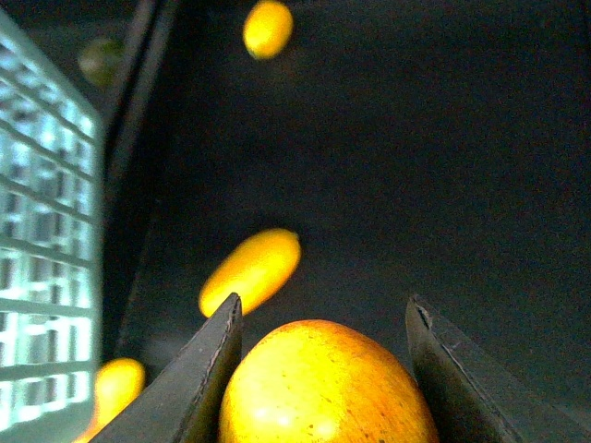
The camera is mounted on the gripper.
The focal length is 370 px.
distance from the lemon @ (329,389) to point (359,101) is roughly nineteen inches
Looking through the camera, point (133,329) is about seventeen inches away.
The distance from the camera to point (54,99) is eleven inches.
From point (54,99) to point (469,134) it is seventeen inches.
